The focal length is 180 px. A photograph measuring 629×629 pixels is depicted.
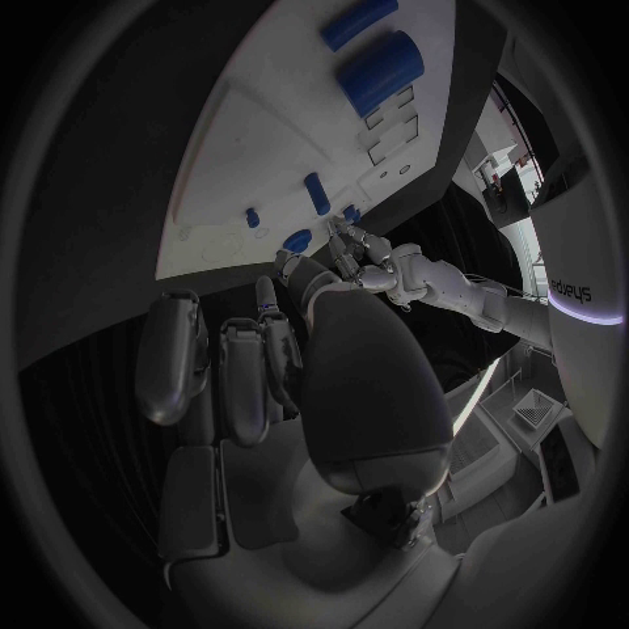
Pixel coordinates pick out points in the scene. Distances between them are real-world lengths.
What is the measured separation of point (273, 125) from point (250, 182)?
0.164 ft

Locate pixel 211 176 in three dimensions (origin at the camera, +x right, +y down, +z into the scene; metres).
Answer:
(-0.076, -0.085, 0.108)

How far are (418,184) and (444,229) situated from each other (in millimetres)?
1036

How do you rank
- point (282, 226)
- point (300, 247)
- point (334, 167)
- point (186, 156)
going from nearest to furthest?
point (186, 156)
point (334, 167)
point (282, 226)
point (300, 247)

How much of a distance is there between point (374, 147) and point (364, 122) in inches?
1.30

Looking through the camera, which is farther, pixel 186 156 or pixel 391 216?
pixel 391 216

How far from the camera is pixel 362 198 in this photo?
29.9 centimetres

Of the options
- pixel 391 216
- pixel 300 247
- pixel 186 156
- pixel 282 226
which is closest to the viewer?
pixel 186 156

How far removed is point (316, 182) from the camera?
17.5 cm

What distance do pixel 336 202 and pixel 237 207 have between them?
0.18m

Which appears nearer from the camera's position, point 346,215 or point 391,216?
point 346,215

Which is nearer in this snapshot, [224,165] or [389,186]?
[224,165]

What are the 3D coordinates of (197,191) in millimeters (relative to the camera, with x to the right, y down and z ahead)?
(-90, -78, 111)

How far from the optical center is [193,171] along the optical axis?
0.312ft

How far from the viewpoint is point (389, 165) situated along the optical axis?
0.22 m

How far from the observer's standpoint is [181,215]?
12.0cm

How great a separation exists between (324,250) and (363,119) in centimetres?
39.7

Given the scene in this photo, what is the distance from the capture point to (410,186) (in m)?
0.35

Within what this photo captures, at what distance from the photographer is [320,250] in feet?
1.66

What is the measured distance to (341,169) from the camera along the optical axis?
7.80 inches

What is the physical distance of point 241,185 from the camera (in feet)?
0.44

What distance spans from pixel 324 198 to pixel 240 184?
3.48 inches

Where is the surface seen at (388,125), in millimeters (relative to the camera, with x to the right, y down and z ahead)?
(81, -156, 131)
